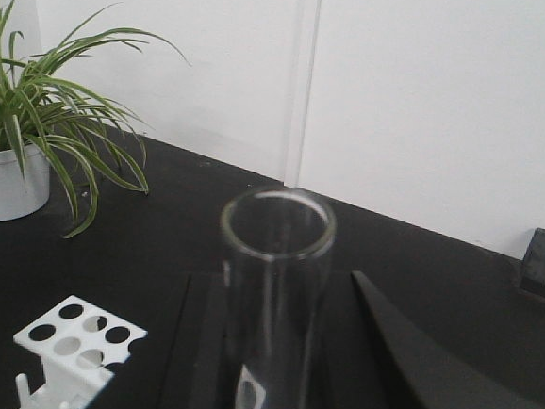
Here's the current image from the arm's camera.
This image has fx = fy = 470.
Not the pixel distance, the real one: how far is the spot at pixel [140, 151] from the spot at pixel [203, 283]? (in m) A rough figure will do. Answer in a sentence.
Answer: The distance of the spot at pixel [140, 151] from the spot at pixel [203, 283] is about 0.98 m.
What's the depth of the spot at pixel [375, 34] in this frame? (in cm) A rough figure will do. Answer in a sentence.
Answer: Looking through the camera, the spot at pixel [375, 34] is about 76 cm away.
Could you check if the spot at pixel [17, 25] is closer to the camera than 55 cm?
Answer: No
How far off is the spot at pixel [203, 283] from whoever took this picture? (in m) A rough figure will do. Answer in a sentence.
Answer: From the viewpoint of this photo, the spot at pixel [203, 283] is 0.11 m away.
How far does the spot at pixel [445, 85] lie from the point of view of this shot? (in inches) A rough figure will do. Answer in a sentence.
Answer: The spot at pixel [445, 85] has a depth from the camera of 29 in.
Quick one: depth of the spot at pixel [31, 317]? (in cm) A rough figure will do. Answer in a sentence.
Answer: Relative to the camera, the spot at pixel [31, 317] sits at a depth of 59 cm.
